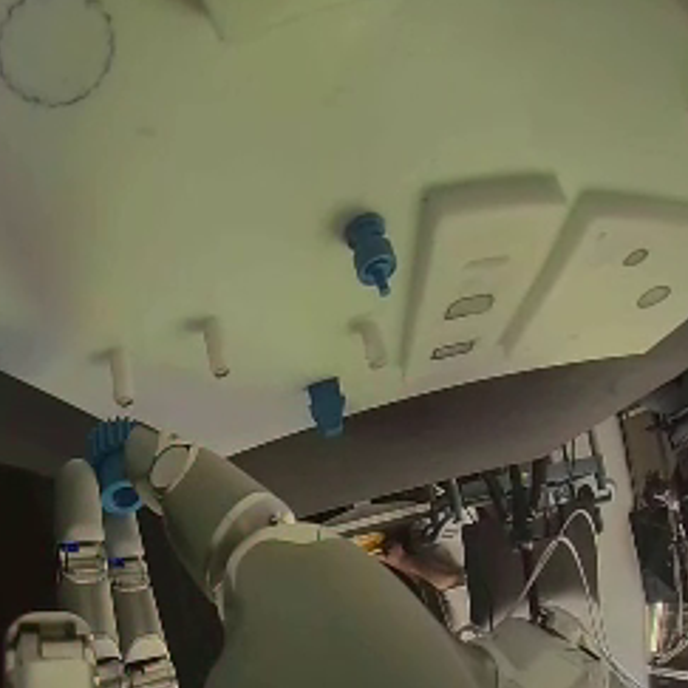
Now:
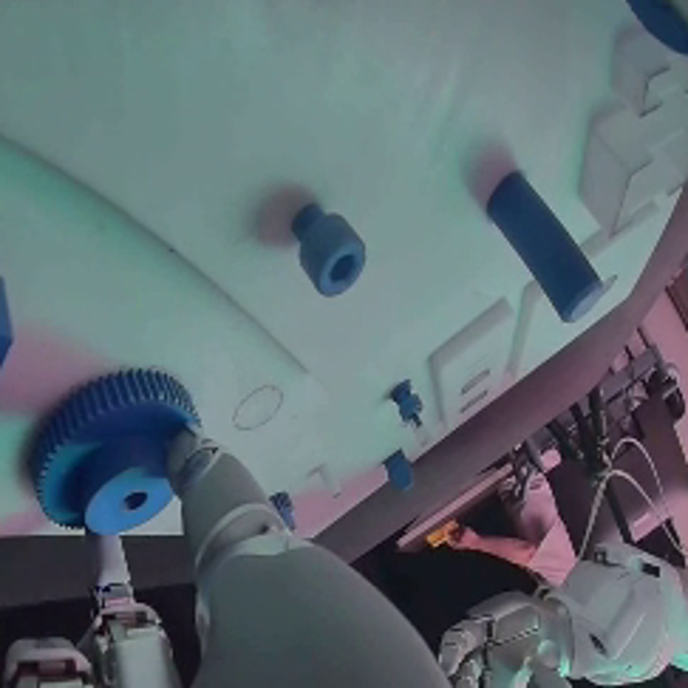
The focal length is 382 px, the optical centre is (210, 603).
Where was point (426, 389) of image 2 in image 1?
[401, 269]
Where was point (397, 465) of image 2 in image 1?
[326, 394]
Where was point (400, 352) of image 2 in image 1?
[385, 121]
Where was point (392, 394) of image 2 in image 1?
[349, 228]
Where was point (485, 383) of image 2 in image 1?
[477, 328]
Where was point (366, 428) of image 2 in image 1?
[294, 283]
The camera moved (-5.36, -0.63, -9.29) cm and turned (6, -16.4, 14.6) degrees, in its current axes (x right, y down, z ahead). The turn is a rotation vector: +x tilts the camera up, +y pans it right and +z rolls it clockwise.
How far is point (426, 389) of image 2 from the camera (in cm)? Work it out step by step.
Match in image 1: (401, 269)
Lens distortion: too large to triangulate
Depth by eye ~ 19.7 cm
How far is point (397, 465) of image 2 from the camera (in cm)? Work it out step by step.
Match in image 1: (326, 394)
Lens distortion: too large to triangulate
Depth by eye ~ 27.5 cm
